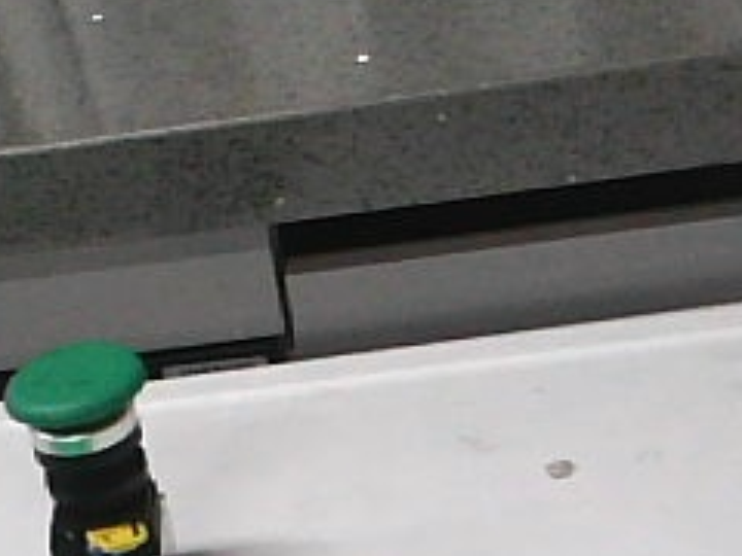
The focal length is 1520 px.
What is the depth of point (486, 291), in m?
0.56
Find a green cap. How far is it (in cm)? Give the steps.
Position in the image: (78, 384)
Edges: (7, 387), (140, 387)
Span in the image = 140 - 7 = 133 px
True span ≈ 3.6 cm
Distance from the camera = focal length × true span / span in the image = 1520 × 3.6 / 133 = 41.1 cm
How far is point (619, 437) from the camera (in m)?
0.49
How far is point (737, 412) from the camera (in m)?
0.49
